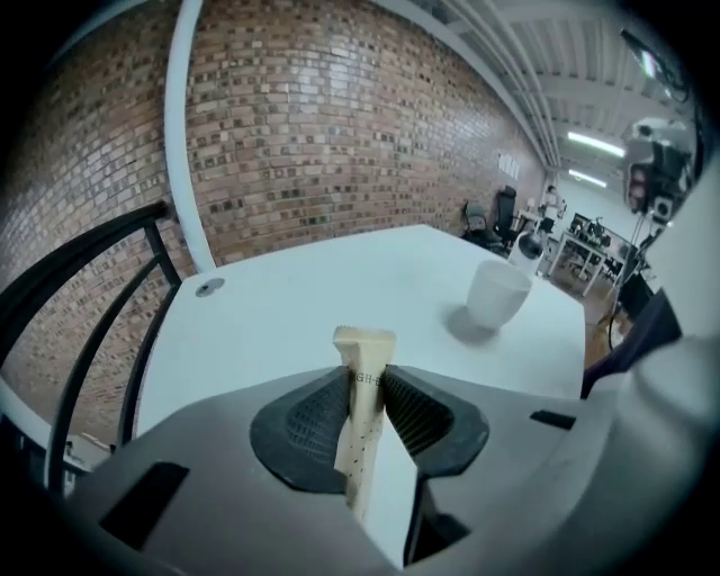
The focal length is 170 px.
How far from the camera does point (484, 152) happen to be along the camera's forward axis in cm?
135.1

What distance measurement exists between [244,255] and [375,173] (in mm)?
948

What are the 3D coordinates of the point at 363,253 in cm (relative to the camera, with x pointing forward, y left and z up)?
(37.7, -0.8, 7.0)

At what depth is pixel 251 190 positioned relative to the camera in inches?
27.50

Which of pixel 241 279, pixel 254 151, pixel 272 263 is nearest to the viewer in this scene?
pixel 241 279

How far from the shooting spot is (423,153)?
1.065 meters

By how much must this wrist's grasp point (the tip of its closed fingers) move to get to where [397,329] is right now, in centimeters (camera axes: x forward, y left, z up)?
(9.7, -3.9, -0.3)

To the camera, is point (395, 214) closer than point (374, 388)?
No

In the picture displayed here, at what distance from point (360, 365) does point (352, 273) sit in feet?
0.713

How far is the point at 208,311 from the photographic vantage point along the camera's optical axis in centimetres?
21.7

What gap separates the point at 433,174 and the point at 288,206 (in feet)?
3.887

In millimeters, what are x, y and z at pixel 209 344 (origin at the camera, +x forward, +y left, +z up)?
(171, 197, -79)

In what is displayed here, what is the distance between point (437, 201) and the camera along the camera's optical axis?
1389 mm

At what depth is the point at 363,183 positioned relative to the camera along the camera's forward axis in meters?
0.993

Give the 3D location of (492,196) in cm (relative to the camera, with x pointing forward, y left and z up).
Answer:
(183.4, -181.5, 122.2)

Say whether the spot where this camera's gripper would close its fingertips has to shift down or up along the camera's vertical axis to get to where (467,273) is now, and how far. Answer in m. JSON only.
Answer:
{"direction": "up", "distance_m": 0.076}

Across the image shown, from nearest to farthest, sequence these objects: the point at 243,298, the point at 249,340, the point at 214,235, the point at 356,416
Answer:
the point at 356,416 < the point at 249,340 < the point at 243,298 < the point at 214,235

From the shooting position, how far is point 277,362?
0.543ft

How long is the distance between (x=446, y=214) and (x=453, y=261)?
1.496 m

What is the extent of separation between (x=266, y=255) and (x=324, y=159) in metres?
0.767

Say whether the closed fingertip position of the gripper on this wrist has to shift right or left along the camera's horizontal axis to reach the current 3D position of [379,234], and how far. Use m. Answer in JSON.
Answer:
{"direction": "right", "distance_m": 0.048}

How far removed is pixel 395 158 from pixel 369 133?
0.253m

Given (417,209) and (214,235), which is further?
(417,209)

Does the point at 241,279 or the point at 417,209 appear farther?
the point at 417,209

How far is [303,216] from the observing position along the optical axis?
0.912m

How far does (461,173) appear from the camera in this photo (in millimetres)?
1360

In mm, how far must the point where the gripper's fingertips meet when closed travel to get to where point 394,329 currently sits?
103
